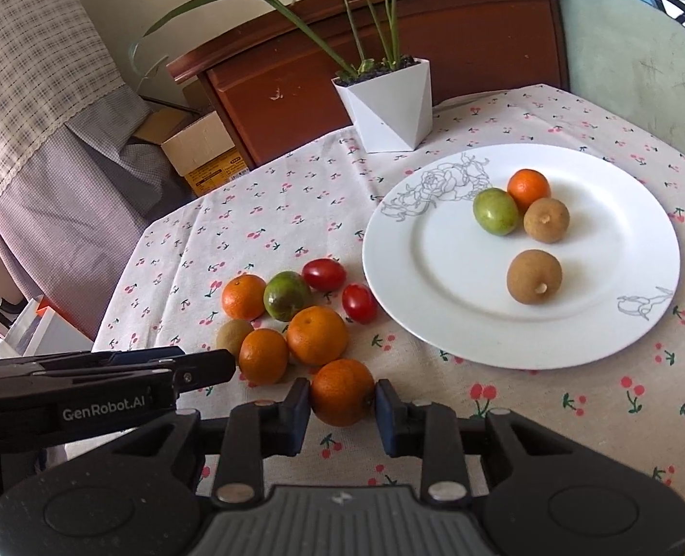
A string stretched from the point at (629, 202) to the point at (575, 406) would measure 0.15 metres.
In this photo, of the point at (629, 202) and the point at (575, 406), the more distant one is the point at (629, 202).
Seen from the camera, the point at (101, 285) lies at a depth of 0.52 metres.
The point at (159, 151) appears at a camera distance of 0.52 metres.
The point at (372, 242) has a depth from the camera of 0.23 metres.
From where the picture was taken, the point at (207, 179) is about 0.57 metres away.
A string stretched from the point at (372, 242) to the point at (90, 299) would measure 0.54 metres.
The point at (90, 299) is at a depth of 0.52 metres.
